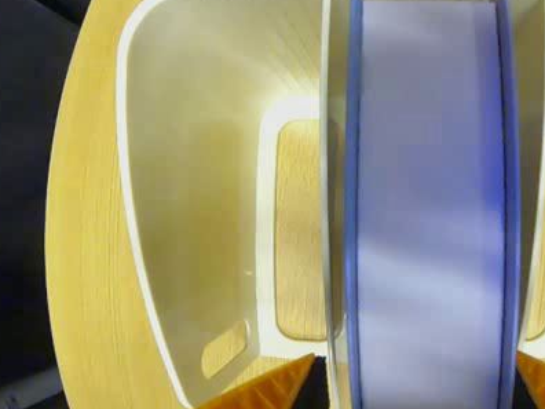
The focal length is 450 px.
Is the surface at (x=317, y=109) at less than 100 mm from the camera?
nope
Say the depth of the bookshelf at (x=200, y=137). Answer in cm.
around 24.3 cm
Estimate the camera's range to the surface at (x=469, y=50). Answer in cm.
around 10.5 cm
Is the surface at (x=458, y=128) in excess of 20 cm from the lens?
nope
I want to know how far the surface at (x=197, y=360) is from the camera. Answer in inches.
around 9.0 in
